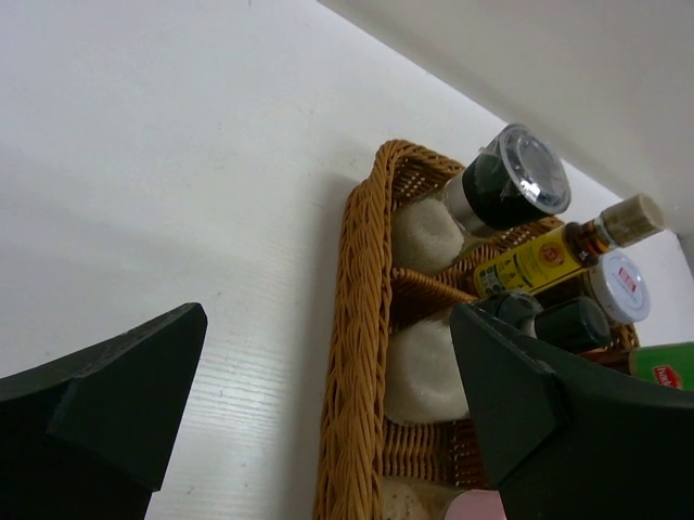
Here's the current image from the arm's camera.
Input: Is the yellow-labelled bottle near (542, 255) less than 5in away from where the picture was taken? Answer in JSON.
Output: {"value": false}
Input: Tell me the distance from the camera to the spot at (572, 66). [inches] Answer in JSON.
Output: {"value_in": 21.1}
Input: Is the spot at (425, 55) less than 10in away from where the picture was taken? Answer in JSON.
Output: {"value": false}
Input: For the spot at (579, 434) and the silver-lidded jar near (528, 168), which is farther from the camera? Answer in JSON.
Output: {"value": "silver-lidded jar near (528, 168)"}
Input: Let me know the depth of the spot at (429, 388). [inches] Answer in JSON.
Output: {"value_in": 9.5}
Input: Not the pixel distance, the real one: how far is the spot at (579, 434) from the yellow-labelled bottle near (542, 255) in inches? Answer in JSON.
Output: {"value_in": 10.7}
